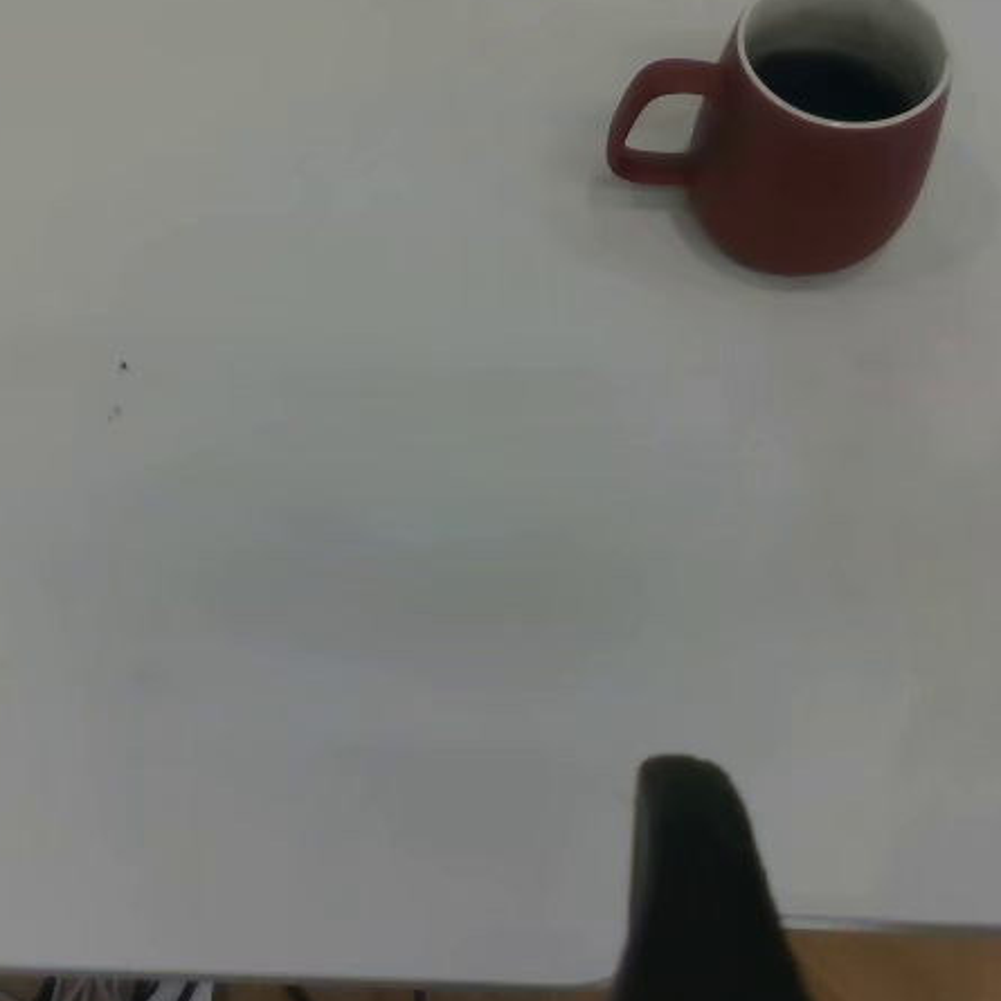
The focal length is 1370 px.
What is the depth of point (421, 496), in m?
0.521
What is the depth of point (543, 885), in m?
0.458
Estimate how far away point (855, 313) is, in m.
0.552
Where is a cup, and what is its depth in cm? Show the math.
Location: (804, 165)
Edges: (722, 56), (917, 196)
Apparent size = sqrt((917 - 722)**2 + (196 - 56)**2) = 240 px
True size ~ 9.2 cm
Depth = focal length * true size / apparent size = 1370 * 9.2 / 240 = 52.5 cm
